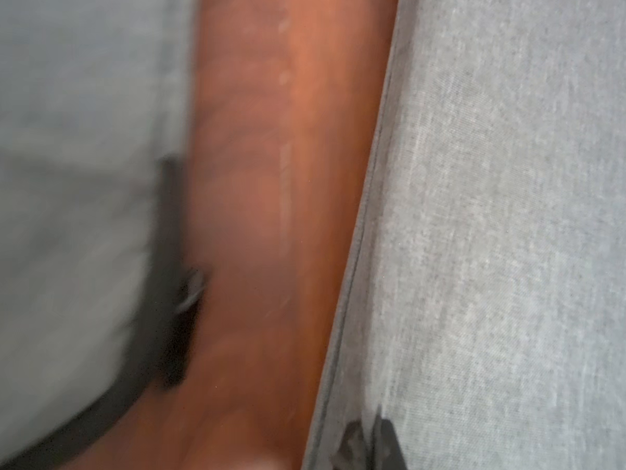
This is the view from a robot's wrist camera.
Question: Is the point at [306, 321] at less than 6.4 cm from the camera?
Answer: no

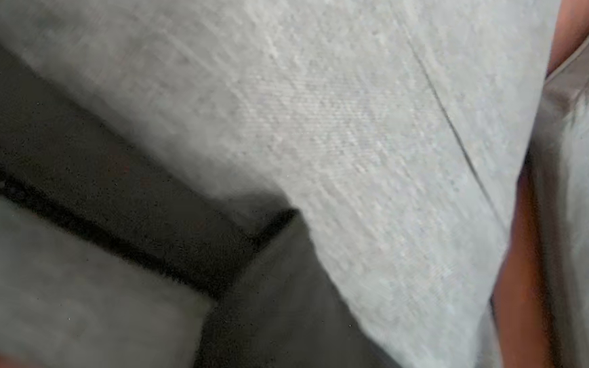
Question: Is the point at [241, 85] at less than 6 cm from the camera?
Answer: no

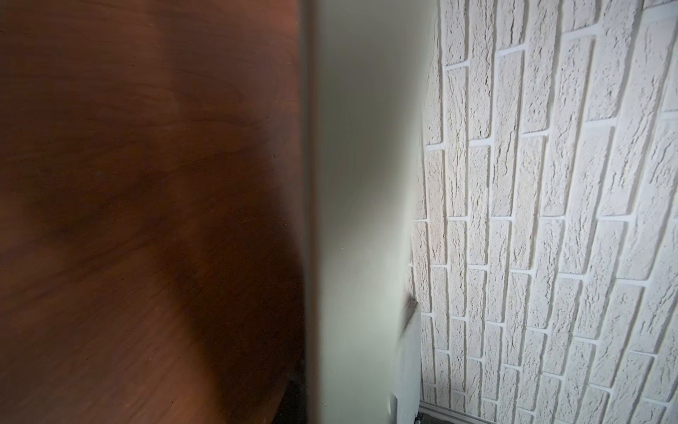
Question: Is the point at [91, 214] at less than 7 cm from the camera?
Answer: no

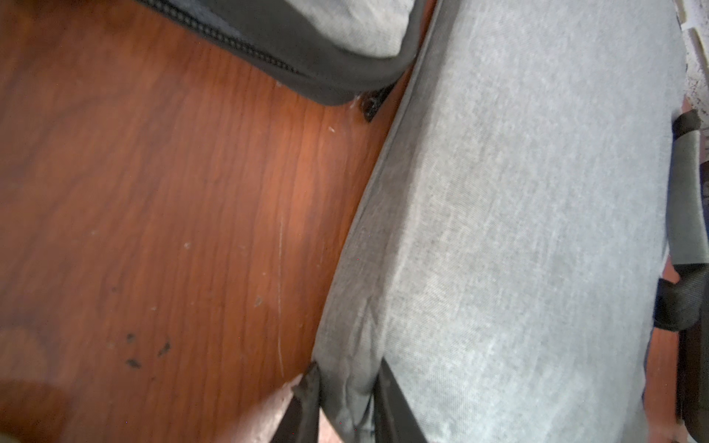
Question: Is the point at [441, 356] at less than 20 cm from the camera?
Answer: yes

